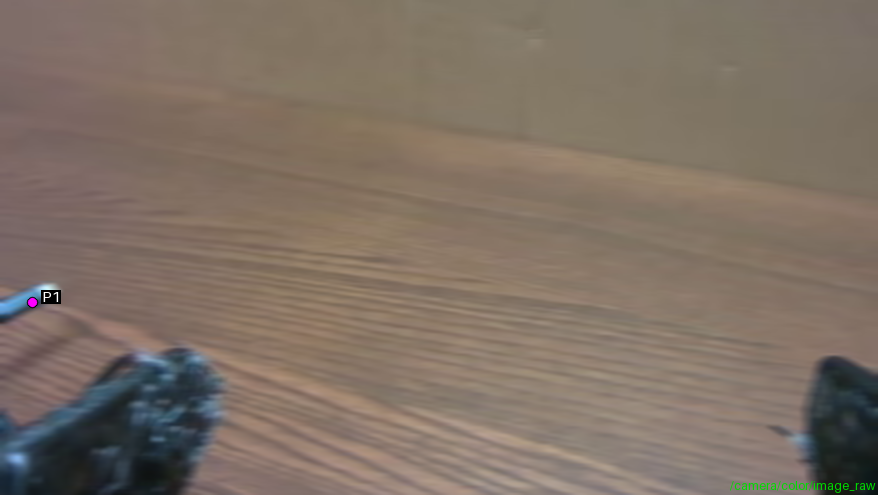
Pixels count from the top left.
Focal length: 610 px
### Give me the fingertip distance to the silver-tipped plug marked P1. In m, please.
0.404 m

